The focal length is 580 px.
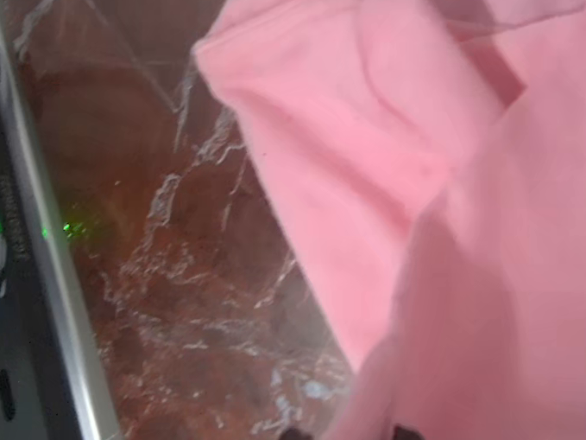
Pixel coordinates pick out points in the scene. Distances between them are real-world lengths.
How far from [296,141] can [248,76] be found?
2.4 cm

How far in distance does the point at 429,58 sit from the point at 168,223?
10.2 cm

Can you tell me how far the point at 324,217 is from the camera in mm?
160

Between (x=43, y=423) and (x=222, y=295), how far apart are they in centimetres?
7.2

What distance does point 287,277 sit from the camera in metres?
0.175

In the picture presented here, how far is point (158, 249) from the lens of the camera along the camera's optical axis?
0.200 meters

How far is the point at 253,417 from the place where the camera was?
179 mm

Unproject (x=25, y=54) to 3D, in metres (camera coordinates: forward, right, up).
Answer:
(0.241, -0.108, 0.064)

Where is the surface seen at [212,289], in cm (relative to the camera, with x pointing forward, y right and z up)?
(18.8, -2.4, -1.9)

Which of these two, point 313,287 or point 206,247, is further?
point 206,247

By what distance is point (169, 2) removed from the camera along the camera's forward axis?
0.665ft

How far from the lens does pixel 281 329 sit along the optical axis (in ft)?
0.574

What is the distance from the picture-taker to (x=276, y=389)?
17.5 centimetres

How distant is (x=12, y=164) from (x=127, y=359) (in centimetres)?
8.9

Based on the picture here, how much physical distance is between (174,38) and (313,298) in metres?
0.097

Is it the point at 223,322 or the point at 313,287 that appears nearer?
the point at 313,287

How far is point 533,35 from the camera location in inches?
5.31

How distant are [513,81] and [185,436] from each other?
13.6cm

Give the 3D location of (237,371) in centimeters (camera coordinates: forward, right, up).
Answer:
(18.2, -1.5, -4.0)

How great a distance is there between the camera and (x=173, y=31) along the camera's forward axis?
0.201 m
